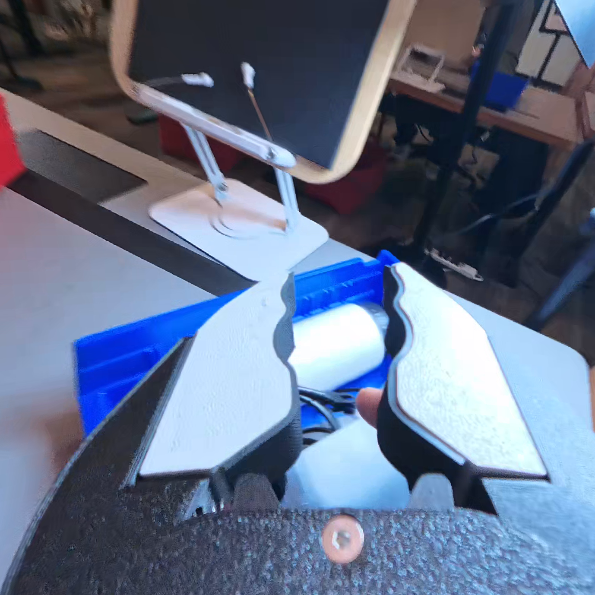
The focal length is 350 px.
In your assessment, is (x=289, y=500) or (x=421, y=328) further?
(x=289, y=500)

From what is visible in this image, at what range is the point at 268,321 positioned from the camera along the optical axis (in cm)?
10.0

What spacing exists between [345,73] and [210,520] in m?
0.357

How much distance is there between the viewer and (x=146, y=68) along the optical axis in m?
0.423

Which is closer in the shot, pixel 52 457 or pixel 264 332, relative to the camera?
pixel 264 332

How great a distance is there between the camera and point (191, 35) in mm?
383

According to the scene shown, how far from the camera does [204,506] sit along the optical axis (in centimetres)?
6.4

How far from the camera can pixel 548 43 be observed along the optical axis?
6.276 ft

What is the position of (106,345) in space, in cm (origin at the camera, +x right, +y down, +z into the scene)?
(-13.1, 3.4, 26.8)

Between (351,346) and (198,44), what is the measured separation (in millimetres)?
352

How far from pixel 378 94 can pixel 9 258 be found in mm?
447

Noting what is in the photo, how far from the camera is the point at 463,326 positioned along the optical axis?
9.1 cm

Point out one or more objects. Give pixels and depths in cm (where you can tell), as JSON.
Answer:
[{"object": "blue bin", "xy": [121, 365], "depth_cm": 28.4}, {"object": "black cord", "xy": [323, 401]}, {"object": "white roll", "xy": [336, 338], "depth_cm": 31.1}]

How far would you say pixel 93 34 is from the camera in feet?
11.167

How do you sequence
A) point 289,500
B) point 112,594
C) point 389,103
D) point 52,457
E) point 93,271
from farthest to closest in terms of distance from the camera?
point 389,103, point 93,271, point 52,457, point 289,500, point 112,594

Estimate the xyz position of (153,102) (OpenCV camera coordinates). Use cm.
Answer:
(-15.4, -21.6, 41.0)

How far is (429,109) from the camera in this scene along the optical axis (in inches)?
53.21

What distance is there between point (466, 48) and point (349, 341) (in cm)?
148.4
